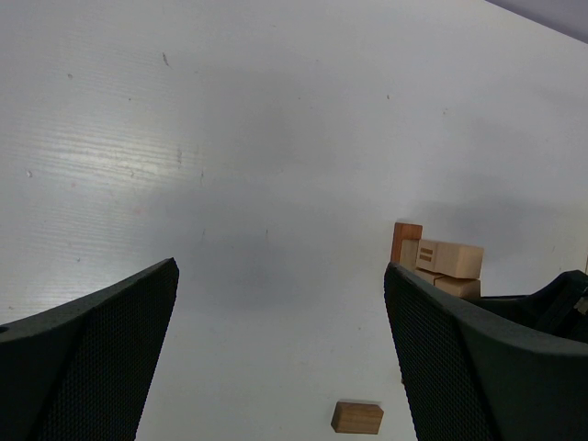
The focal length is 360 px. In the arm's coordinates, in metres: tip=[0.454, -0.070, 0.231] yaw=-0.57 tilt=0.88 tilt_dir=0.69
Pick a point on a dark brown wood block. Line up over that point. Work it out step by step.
Dark brown wood block: at (352, 417)
Spot straight below the gripper: (212, 228)
Error right in the picture ≈ 0.158 m
Error up in the picture ≈ -0.223 m
Picture right, in the arm's axes = (cos(yaw), sin(yaw)) = (cos(-0.57), sin(-0.57)) = (0.842, -0.540)
Picture up, in the arm's axes = (-sin(yaw), cos(yaw)) = (0.540, 0.842)
Move = error right × picture right + error up × picture up = 0.158 × (0.842, -0.540) + (-0.223) × (0.540, 0.842) = (0.013, -0.273) m
Goal = tip + move = (0.454, -0.070) + (0.013, -0.273) = (0.467, -0.343) m
Distance to move = √(0.013² + (-0.273)²) = 0.273 m
Lined up before moving (within 0.02 m)? 0.273 ≥ 0.02, so no
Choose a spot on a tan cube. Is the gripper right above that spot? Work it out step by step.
Tan cube: at (457, 261)
Spot straight below the gripper: (212, 228)
Error right in the picture ≈ 0.209 m
Error up in the picture ≈ -0.026 m
Picture right, in the arm's axes = (cos(yaw), sin(yaw)) = (cos(-0.57), sin(-0.57)) = (0.842, -0.540)
Picture up, in the arm's axes = (-sin(yaw), cos(yaw)) = (0.540, 0.842)
Move = error right × picture right + error up × picture up = 0.209 × (0.842, -0.540) + (-0.026) × (0.540, 0.842) = (0.162, -0.135) m
Goal = tip + move = (0.454, -0.070) + (0.162, -0.135) = (0.616, -0.205) m
Distance to move = √(0.162² + (-0.135)²) = 0.211 m
Lined up (within 0.02 m)? 0.211 ≥ 0.02, so no
